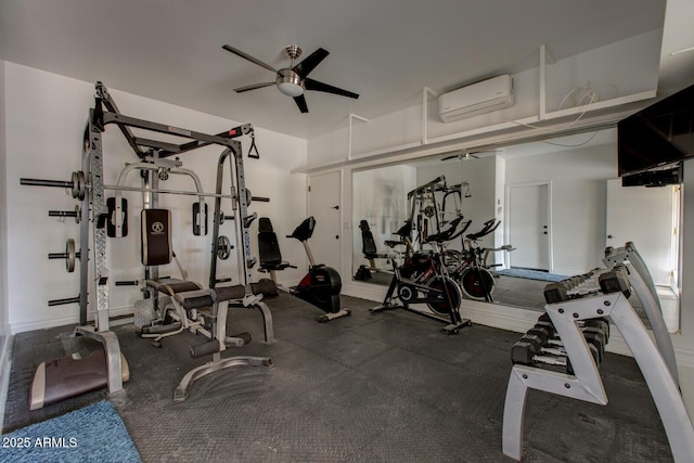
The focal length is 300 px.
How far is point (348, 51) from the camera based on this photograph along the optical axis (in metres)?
2.93

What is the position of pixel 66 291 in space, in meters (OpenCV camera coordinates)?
(-3.26, 0.69, 3.45)

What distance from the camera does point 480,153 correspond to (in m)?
3.83

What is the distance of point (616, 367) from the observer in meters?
2.50

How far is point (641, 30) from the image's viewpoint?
2.58 m

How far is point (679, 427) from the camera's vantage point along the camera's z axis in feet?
3.94

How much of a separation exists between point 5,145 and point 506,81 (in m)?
5.33

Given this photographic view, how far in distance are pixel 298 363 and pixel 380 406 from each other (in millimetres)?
871

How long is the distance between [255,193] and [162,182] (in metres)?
1.43

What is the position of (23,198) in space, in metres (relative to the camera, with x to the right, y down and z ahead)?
(-3.53, -0.35, 3.23)

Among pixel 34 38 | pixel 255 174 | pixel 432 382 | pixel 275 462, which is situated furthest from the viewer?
pixel 255 174

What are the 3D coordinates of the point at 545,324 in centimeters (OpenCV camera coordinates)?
(117, 55, 174)

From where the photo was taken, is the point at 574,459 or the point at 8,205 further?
the point at 8,205

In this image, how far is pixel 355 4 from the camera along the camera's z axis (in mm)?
2285

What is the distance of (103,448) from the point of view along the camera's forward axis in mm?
1548

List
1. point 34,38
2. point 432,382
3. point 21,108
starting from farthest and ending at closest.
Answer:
point 21,108 → point 34,38 → point 432,382

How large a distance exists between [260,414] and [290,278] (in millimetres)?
3901

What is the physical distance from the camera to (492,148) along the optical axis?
3598 mm

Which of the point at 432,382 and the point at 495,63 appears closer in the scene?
the point at 432,382

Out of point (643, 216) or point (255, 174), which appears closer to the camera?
point (643, 216)

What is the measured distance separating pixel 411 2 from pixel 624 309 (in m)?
2.41

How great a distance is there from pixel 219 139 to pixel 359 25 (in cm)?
157

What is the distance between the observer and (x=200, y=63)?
10.3 feet
